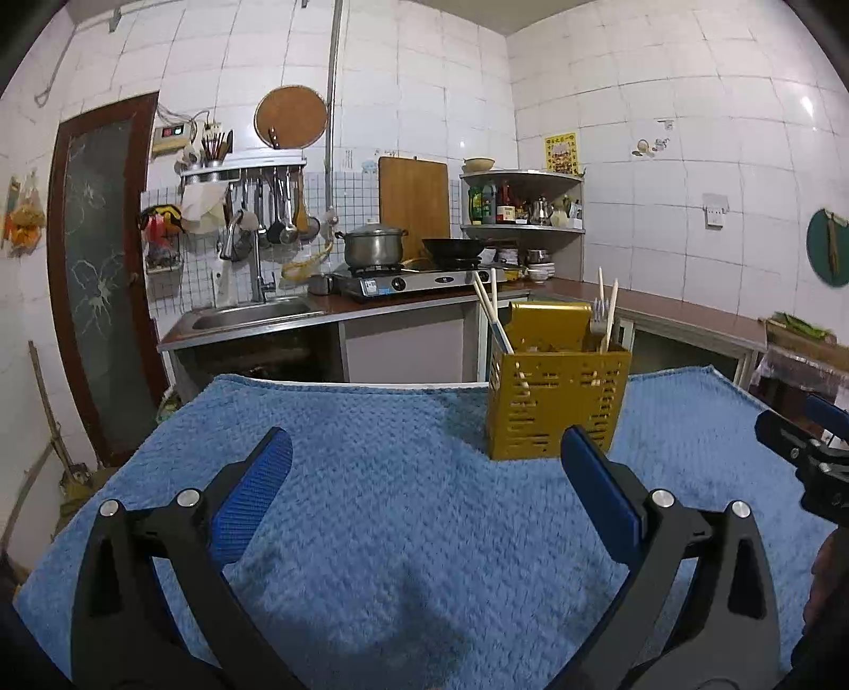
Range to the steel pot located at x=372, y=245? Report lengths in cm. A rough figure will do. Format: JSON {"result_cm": 125}
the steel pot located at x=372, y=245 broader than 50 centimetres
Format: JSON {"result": false}
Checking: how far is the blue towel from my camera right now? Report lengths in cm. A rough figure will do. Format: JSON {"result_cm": 22}
